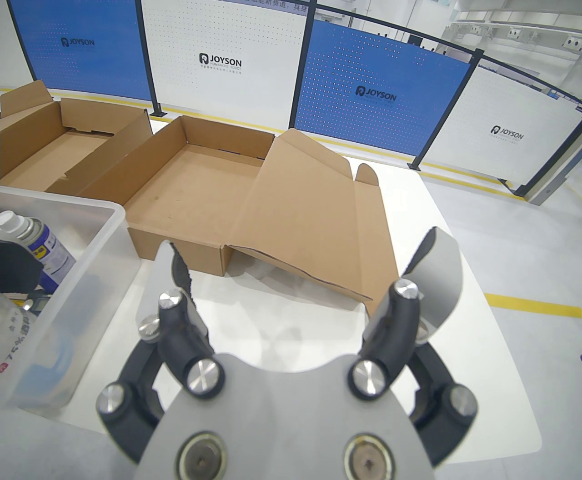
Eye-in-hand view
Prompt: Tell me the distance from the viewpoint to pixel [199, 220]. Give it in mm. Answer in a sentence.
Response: From where the picture was taken, pixel [199, 220] is about 359 millimetres away.

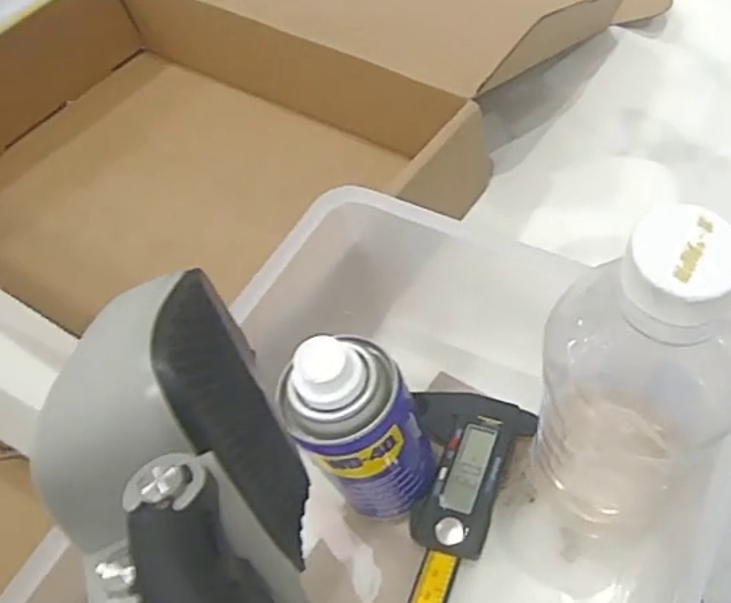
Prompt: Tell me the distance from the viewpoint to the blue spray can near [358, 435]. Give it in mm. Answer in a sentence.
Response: From where the picture was taken, the blue spray can near [358, 435] is about 227 millimetres away.

